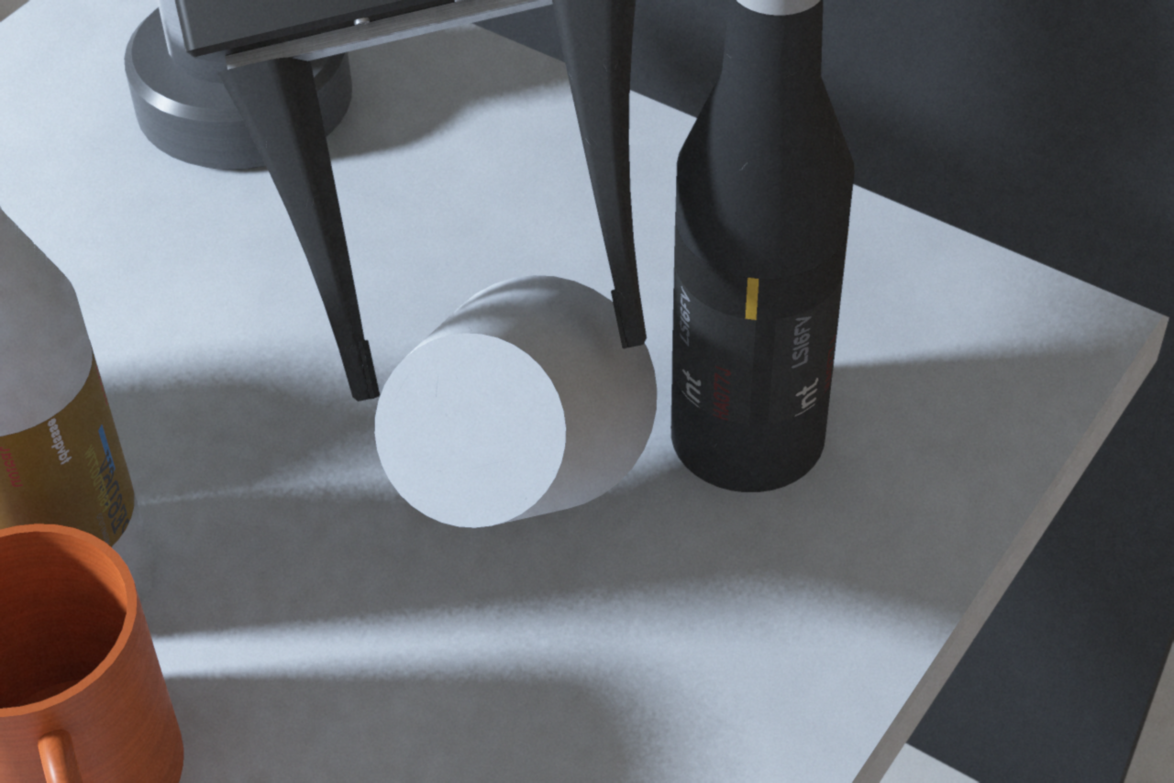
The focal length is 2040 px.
The scene depth at the cup at (516, 405) is 24.5 inches.
The cup at (516, 405) and the spot at (992, 469) are 9.3 inches apart.
Depth-wise, of the spot at (992, 469) and the spot at (1142, 145), the nearer is the spot at (992, 469).
The distance from the spot at (388, 147) to the spot at (683, 380) is 8.9 inches.
The 3D distance between the spot at (119, 612) and the spot at (1142, 145) comes to 24.3 inches.
The spot at (260, 289) has a depth from the camera of 33.3 inches.
Of the spot at (635, 193) and the spot at (119, 612), nearest the camera position is the spot at (119, 612).
